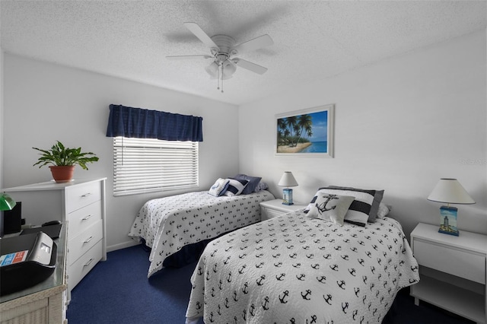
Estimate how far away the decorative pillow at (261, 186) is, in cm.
362.5
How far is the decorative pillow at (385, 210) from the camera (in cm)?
217.2
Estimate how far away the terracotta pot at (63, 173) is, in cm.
209.4
